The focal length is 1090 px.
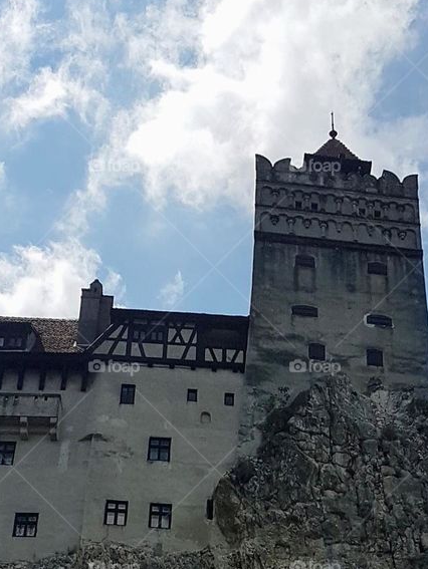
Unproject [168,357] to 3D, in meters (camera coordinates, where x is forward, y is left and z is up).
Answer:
(52.62, 2.17, -3.55)

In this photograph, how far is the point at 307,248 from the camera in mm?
56940

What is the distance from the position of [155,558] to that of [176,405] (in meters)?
7.74

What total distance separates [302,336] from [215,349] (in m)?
4.36

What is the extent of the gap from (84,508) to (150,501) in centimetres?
281

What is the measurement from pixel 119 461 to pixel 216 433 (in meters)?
4.65

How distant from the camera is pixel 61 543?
46535 mm

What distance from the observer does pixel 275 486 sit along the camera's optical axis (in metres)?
47.5

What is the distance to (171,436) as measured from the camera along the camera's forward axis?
4980cm

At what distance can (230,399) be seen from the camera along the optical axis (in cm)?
5129

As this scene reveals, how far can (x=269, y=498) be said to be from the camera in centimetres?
4707

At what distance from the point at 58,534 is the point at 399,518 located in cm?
1470

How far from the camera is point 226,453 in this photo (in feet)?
162

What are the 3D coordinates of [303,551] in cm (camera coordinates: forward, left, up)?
(4557, -379, -1129)

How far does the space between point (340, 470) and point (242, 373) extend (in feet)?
23.1

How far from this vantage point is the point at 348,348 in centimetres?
5329

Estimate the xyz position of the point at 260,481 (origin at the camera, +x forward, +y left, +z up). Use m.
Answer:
(47.58, -2.05, -8.66)

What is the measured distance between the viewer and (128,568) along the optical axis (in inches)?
1776
